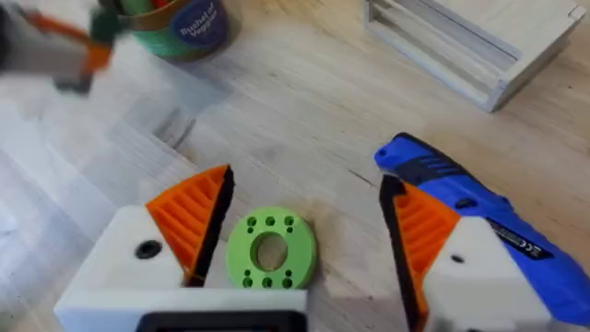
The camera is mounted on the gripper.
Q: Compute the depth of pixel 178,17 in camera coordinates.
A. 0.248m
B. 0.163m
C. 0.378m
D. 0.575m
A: C
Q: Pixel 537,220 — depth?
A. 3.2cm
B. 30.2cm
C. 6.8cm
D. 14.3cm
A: B
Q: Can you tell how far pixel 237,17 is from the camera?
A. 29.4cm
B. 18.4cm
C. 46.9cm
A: C
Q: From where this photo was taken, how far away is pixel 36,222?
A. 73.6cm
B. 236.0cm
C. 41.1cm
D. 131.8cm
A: C
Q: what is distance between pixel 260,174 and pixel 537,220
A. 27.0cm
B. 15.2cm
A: A
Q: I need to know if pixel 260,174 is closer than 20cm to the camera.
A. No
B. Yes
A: A
